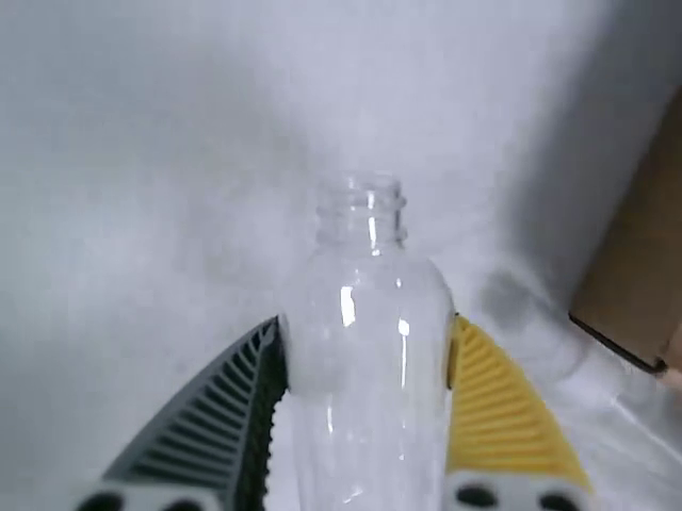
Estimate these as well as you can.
- depth of the surface at (628, 198) (centimetres): 18.1
- depth at the surface at (172, 296) (centimetres): 18.1
- the surface at (574, 481) z-depth (centimetres): 7.6
- the surface at (269, 300) distance to camera (centimetres): 18.2
- est. distance the surface at (172, 296) to the surface at (574, 481) (centimetres): 14.6
- the surface at (269, 300) / the surface at (211, 229) distance (centimetres): 3.4
- the surface at (541, 166) camera range (centimetres): 17.8
